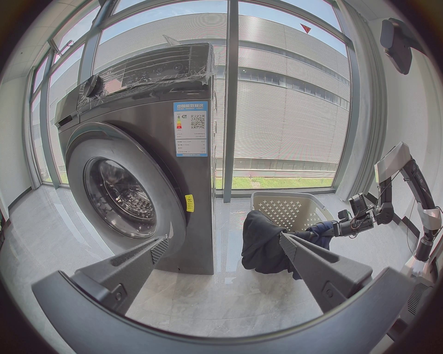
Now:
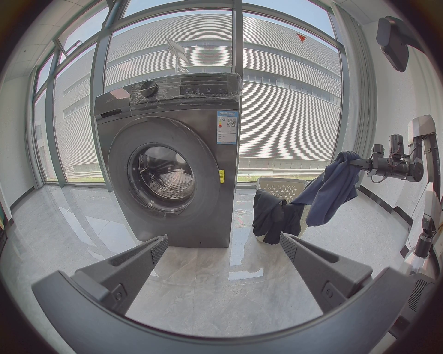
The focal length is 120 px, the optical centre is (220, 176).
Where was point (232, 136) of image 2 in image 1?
[200, 143]
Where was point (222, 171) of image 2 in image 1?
[189, 196]
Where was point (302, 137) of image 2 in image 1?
[307, 139]
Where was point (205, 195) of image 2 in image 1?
[168, 227]
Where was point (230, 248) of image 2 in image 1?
[215, 275]
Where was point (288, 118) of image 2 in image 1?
[292, 117]
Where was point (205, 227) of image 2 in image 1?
[180, 256]
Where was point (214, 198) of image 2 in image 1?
[179, 233]
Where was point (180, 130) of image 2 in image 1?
[119, 138]
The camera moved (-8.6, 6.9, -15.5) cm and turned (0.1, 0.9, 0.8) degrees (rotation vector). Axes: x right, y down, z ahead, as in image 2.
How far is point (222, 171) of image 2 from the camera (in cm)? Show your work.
Match in image 1: (189, 196)
Lens distortion: small
Without the rotation = (189, 196) rotated by (-0.1, -0.9, -0.8) degrees = (187, 197)
Shift in x = 187 - 222 = -35 px
Pixels from centre = 187 - 220 = -33 px
Depth = (focal length * move right - pixels from centre * move ahead) / shift = (120 * (-8.6) - (-33) * (-15.5)) / (-35) = (-1032 - 511.5) / (-35) = -1543.5 / (-35) = 44.1 cm
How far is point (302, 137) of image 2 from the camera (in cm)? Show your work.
Match in image 1: (307, 139)
Lens distortion: too large to triangulate
Estimated depth ≈ 119.3 cm
